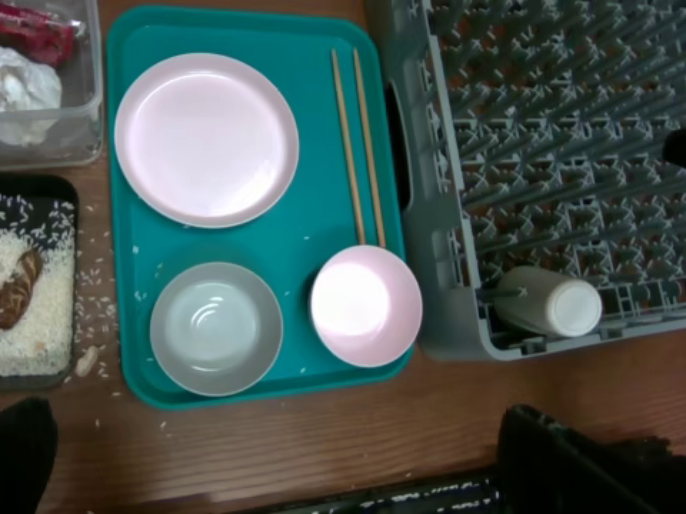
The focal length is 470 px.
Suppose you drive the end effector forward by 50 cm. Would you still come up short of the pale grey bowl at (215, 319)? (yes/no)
no
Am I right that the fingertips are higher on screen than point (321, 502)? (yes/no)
Yes.
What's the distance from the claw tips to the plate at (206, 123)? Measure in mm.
That's about 436 mm.
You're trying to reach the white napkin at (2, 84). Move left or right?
Left for the white napkin at (2, 84).
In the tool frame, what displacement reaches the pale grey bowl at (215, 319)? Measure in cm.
It's 6 cm to the left, 18 cm down and 31 cm forward.
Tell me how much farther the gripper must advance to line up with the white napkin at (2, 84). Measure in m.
Approximately 0.37 m.
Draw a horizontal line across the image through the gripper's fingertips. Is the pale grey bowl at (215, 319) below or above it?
In the image, the pale grey bowl at (215, 319) is above the gripper's fingertips.
